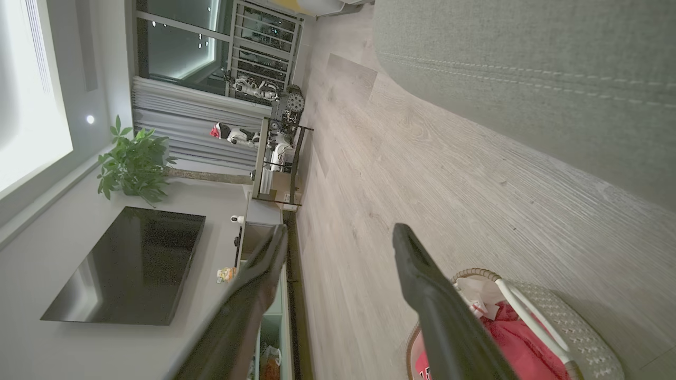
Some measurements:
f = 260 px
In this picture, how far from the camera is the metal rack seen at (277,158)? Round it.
126 inches.

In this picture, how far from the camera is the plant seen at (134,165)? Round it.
121 inches.

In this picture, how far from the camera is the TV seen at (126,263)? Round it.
82 inches.

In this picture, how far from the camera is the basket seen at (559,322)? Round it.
13 inches.

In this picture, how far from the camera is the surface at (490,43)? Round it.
8 inches.

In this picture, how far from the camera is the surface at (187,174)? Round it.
119 inches.

